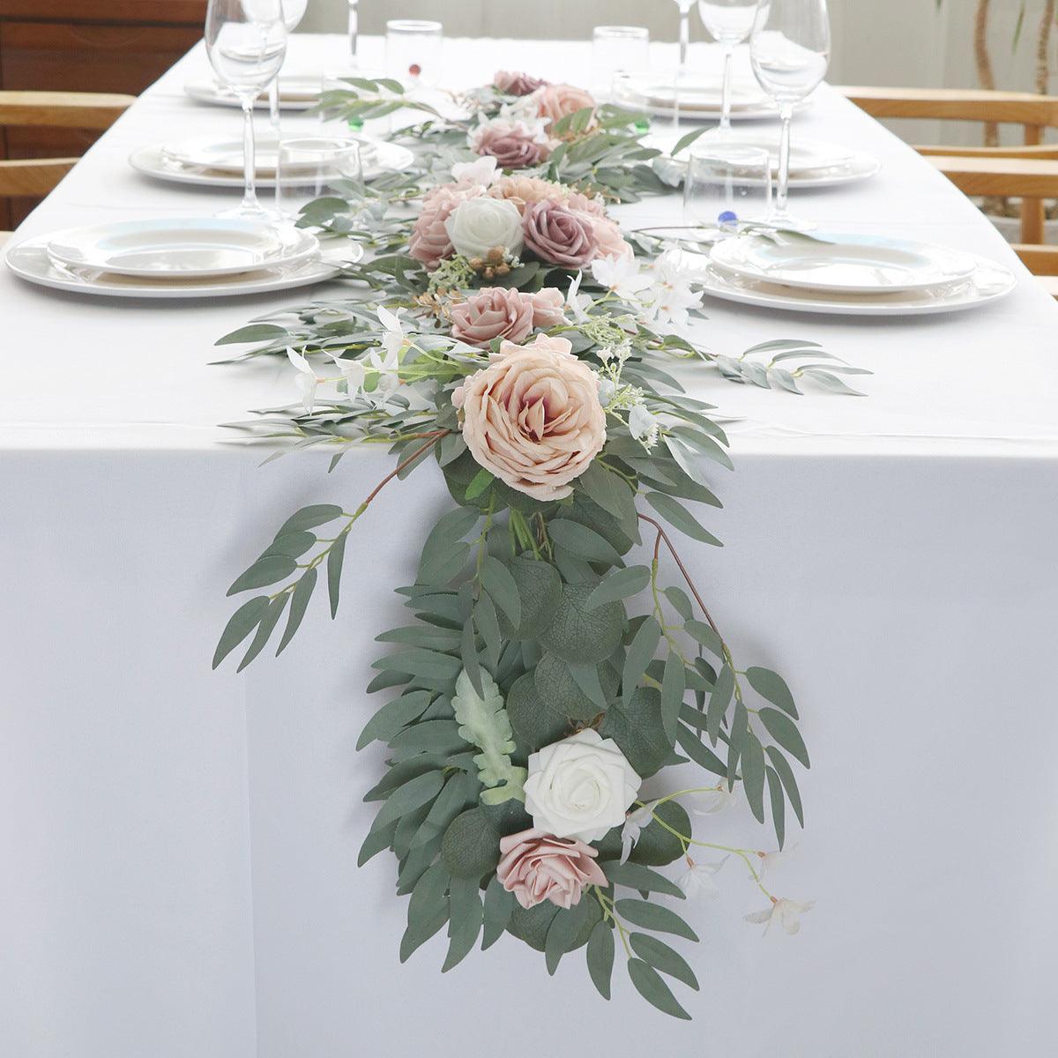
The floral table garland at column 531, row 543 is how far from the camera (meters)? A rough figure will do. 1.33
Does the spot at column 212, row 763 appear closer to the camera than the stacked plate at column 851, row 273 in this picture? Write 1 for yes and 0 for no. 1
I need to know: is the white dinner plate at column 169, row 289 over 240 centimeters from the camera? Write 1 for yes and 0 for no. 0
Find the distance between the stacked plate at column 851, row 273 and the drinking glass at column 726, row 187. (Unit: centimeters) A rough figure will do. 19
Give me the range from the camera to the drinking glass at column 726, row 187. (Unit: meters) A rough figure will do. 1.83
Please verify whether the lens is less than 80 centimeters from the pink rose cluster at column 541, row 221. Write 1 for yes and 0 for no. 0
